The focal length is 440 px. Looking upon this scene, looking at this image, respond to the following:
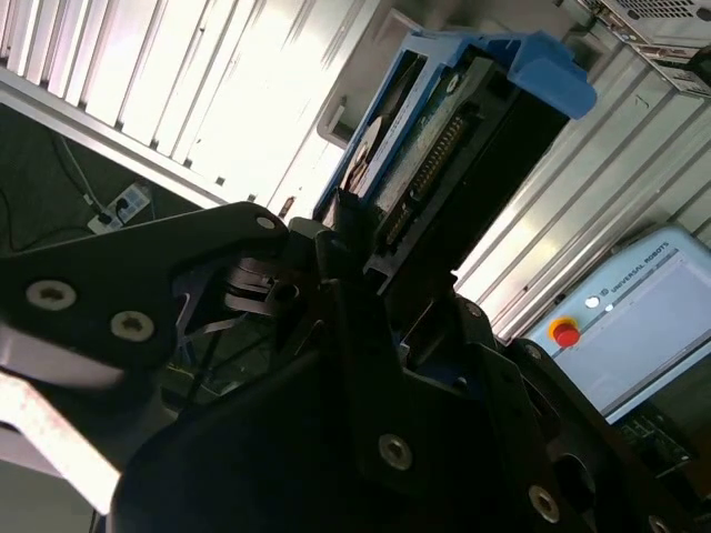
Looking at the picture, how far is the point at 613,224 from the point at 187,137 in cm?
50.9

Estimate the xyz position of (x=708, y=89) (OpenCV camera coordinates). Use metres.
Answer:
(0.316, -0.156, 0.389)

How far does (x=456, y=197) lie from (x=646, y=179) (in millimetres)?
506

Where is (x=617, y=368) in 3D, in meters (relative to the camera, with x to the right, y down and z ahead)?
(0.362, 0.142, 0.599)

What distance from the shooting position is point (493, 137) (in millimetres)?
103

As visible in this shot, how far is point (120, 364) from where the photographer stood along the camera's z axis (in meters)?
0.06

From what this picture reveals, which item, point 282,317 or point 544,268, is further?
point 544,268

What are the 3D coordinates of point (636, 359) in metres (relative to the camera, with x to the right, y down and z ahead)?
(0.382, 0.128, 0.590)

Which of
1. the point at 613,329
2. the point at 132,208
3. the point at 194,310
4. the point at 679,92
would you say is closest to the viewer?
the point at 194,310

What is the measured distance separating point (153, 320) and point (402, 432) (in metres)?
0.04

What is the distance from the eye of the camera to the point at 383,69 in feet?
1.45

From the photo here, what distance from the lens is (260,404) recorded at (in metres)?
0.07

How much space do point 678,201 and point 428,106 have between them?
52.2cm

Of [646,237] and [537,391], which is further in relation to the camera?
[646,237]

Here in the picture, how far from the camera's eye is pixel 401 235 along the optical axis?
120 mm

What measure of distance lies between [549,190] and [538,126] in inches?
17.76

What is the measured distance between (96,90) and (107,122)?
33 mm

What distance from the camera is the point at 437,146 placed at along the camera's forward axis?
0.11 metres

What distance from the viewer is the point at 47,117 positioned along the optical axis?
1.531ft

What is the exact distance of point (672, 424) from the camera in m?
1.85

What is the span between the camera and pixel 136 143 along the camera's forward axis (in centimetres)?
48.4

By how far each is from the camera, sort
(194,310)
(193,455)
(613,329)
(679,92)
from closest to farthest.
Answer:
(193,455) → (194,310) → (679,92) → (613,329)

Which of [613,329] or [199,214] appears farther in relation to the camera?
[613,329]
